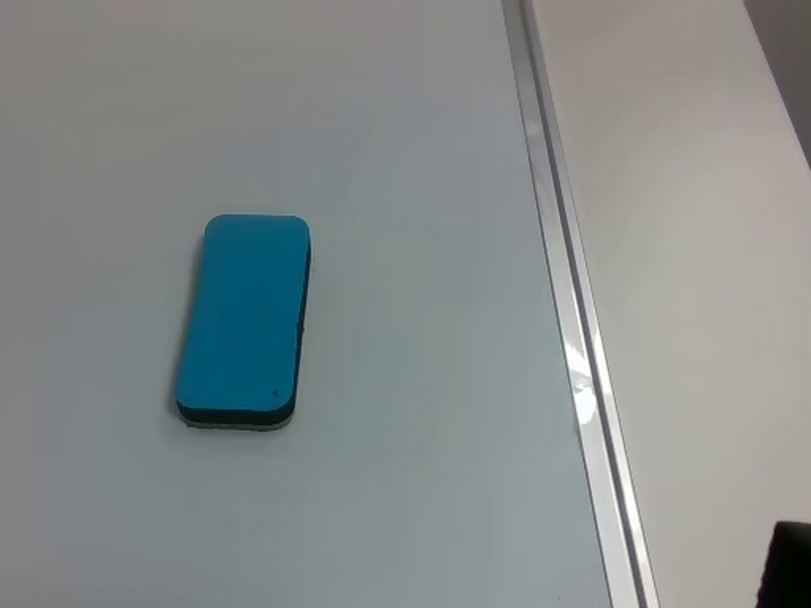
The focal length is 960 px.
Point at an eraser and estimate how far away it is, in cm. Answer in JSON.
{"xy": [242, 321], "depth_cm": 42.8}
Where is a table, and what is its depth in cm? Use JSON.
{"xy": [718, 316], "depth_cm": 46.0}
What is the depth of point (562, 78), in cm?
54.5
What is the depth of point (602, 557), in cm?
39.8
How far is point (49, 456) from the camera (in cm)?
41.2
